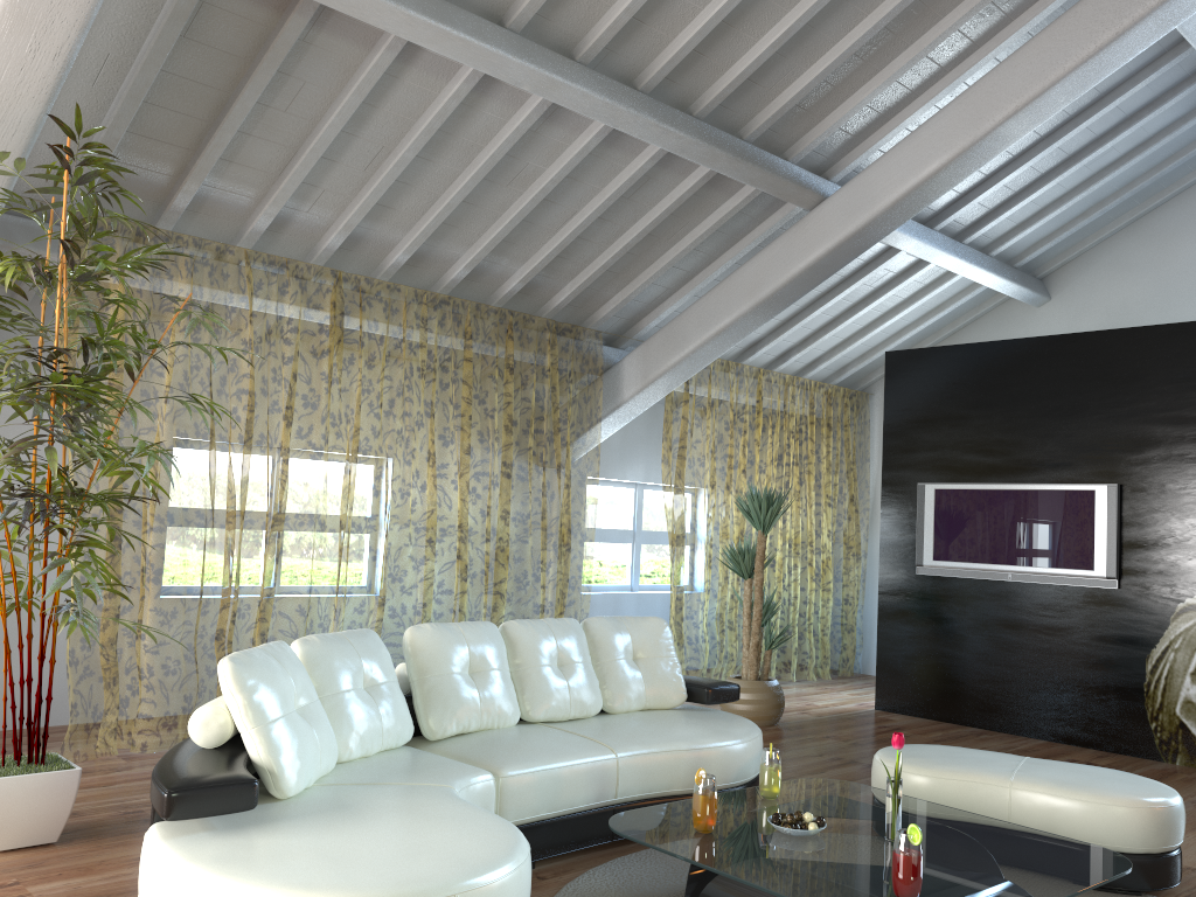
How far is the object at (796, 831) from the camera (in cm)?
316.7
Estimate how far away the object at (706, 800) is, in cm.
312.5
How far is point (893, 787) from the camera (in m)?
3.114
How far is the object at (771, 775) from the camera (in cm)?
355.9
